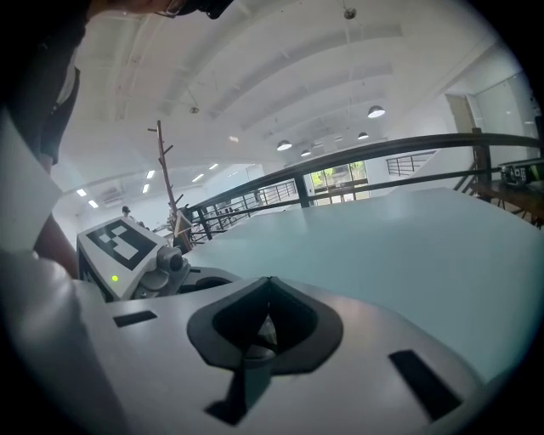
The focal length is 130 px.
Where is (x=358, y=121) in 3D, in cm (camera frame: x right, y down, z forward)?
(378.5, -405.7, 419.9)

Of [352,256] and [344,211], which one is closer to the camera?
[352,256]

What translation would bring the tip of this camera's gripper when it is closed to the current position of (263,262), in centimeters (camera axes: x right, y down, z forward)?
(-1.3, 7.9, 23.3)

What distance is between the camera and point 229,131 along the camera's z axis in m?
4.085

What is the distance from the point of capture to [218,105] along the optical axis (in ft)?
9.227

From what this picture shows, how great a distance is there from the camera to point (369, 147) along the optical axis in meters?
0.559

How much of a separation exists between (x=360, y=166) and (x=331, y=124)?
2479 mm

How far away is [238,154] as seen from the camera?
15.438 feet

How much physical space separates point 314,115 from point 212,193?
5.429 m

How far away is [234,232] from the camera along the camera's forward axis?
28.72 inches

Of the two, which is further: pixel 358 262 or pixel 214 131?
pixel 214 131

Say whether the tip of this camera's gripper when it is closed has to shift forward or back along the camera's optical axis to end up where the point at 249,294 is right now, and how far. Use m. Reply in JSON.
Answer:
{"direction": "back", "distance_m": 0.029}

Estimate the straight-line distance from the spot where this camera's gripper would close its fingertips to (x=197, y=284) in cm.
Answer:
8.2

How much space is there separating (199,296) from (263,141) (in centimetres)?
604.8

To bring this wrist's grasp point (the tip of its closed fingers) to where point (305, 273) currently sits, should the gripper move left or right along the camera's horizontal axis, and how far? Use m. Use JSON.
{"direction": "right", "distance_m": 0.080}

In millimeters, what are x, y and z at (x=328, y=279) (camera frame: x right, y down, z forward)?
(108, 122, 214)

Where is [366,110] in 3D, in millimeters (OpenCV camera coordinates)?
(3788, -4138, 3513)

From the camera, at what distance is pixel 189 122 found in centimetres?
282.6

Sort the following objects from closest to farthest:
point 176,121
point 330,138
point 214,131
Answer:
point 176,121
point 214,131
point 330,138

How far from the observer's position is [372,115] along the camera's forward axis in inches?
98.08

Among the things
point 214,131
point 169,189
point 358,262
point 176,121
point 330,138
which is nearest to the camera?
point 358,262

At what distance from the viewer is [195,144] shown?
3549 mm

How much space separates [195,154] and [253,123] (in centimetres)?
232.6

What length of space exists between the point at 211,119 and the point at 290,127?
3.008 m

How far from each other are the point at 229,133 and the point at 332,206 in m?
4.936

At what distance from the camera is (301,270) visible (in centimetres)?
26.6
